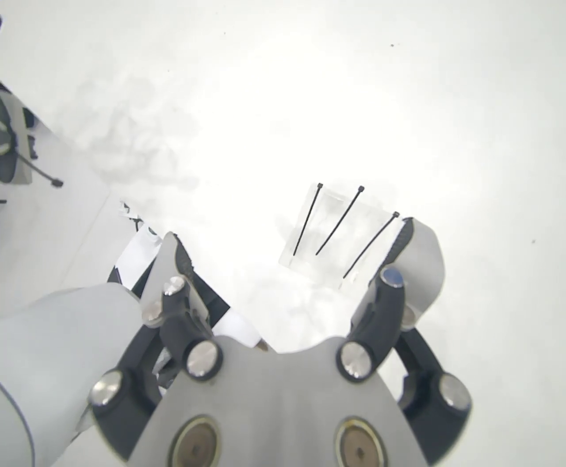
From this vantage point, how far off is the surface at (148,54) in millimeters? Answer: 275mm
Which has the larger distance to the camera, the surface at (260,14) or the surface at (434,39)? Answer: the surface at (260,14)
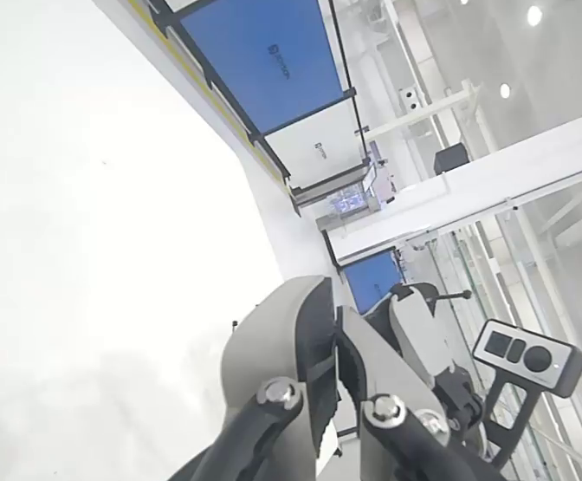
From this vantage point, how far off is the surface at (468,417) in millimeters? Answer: 171mm
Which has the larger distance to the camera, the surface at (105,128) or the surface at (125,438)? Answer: the surface at (105,128)
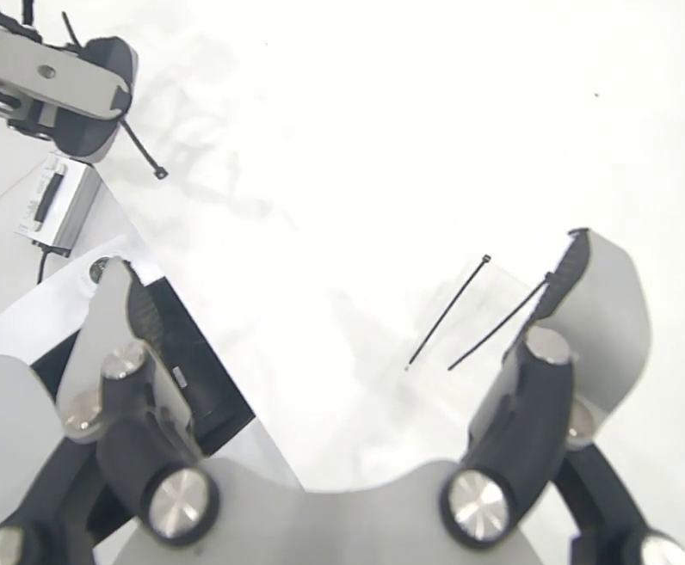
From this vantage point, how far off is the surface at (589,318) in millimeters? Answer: 79mm
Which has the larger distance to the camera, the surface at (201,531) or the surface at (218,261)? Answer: the surface at (218,261)
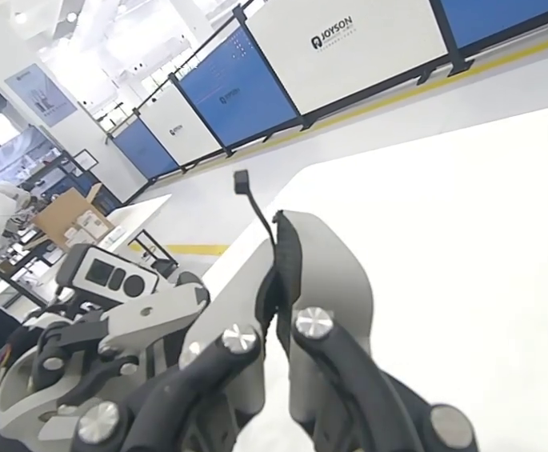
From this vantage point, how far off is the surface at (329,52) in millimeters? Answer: 2673mm
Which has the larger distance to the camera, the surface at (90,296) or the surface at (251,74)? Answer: the surface at (251,74)
